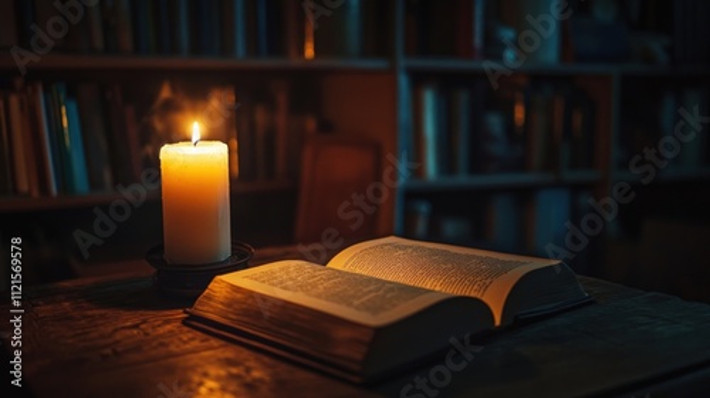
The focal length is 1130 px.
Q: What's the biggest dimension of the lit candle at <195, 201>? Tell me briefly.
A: My estimate is 13.9 centimetres.
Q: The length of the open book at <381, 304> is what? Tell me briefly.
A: Around 35.5 centimetres long.
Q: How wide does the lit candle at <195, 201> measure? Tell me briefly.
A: About 6.3 centimetres.
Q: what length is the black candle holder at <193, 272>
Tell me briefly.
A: About 9.8 centimetres.
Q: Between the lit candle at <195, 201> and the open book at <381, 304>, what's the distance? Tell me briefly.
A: That's roughly 24.4 centimetres.
